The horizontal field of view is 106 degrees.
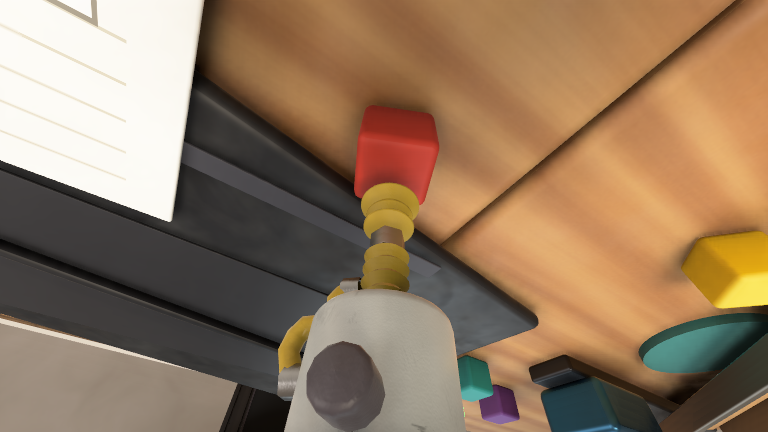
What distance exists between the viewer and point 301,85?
13.9cm

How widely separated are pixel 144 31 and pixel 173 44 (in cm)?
1.0

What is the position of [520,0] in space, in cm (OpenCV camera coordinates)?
(5.3, -8.4, 11.4)

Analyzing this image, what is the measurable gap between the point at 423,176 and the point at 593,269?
17.6 cm

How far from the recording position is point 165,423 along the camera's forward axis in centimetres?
217.8

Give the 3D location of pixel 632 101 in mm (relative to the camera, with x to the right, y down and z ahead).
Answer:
(120, -55, 140)

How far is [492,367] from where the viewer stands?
345 mm

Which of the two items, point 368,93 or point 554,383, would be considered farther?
point 554,383

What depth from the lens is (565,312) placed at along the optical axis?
0.259 m

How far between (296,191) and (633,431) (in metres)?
0.374

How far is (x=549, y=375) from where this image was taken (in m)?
0.313

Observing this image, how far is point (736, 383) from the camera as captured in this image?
0.252 metres

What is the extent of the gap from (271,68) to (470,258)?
0.174 meters

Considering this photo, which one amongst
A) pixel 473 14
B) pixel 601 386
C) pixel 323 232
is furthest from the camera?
pixel 601 386

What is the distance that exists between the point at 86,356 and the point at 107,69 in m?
3.132

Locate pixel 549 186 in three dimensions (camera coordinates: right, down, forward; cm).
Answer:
(9.7, -1.7, 17.1)

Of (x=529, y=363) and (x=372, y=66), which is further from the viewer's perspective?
(x=529, y=363)

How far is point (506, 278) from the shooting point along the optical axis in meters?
0.231

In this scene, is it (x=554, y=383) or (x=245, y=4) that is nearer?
(x=245, y=4)

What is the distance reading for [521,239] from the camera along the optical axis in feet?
0.660

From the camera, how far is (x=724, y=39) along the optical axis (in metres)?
0.120

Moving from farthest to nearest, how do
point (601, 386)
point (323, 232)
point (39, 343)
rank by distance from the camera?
1. point (39, 343)
2. point (601, 386)
3. point (323, 232)

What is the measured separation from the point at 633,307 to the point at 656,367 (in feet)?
0.404
